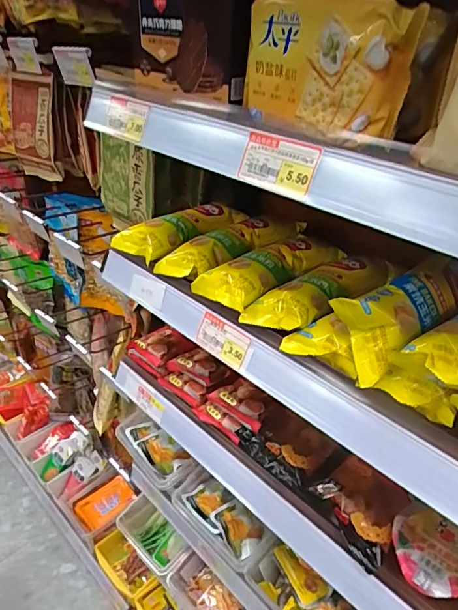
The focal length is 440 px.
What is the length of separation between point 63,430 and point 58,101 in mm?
1048

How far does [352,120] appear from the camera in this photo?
0.329 m

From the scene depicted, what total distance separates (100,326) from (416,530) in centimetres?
94.4

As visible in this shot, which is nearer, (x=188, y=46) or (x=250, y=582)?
(x=188, y=46)

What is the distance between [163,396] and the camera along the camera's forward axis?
26.34 inches

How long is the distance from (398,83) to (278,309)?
0.752 ft

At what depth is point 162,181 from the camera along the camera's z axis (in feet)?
2.172

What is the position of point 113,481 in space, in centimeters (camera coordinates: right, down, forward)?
(-34.0, 51.7, 130.4)

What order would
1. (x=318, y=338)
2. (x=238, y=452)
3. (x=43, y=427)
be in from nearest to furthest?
(x=318, y=338) < (x=238, y=452) < (x=43, y=427)

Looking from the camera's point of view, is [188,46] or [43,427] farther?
[43,427]

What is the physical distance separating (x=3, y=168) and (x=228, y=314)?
0.991 metres

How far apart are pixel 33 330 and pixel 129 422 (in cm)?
85.5

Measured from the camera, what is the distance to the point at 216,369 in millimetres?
631

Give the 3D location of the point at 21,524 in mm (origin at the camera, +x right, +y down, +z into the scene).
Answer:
(-688, 729, 1473)

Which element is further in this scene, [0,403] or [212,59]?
[0,403]

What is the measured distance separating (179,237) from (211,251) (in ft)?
0.233

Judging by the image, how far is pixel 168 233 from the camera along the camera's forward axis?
0.579 m

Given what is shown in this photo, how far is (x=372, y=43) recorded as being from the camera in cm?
29.5

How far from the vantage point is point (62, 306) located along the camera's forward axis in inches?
51.51

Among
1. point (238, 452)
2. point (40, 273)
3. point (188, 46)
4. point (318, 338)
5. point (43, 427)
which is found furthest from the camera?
point (43, 427)

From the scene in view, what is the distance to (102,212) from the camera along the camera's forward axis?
955 millimetres

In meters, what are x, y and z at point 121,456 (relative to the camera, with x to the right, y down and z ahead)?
(-0.318, 0.449, 1.316)

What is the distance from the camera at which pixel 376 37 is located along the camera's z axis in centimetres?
29.2
